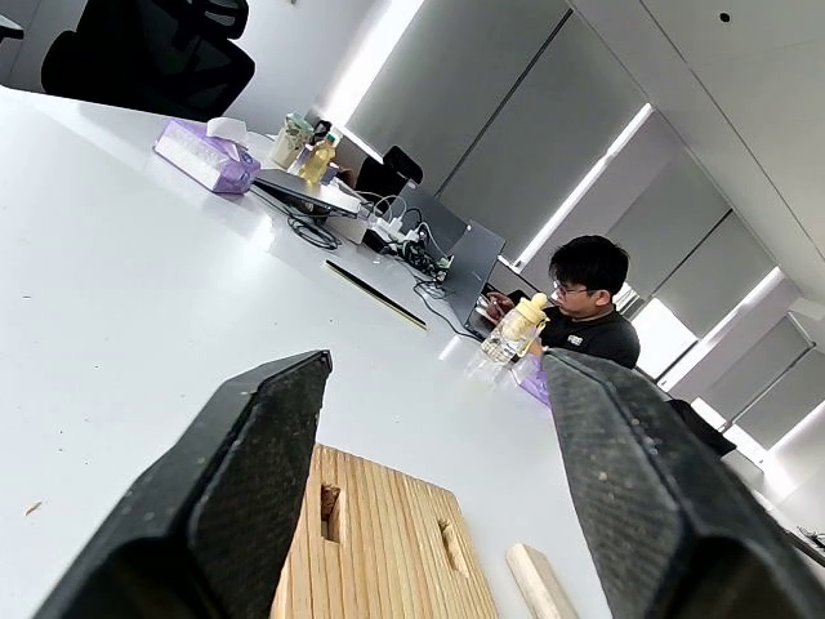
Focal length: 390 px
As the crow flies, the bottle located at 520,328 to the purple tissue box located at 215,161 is 63.8 cm.
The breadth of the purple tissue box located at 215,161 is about 6.8 cm.
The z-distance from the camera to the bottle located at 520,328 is 86.5 cm.
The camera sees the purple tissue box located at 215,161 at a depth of 56.4 cm.
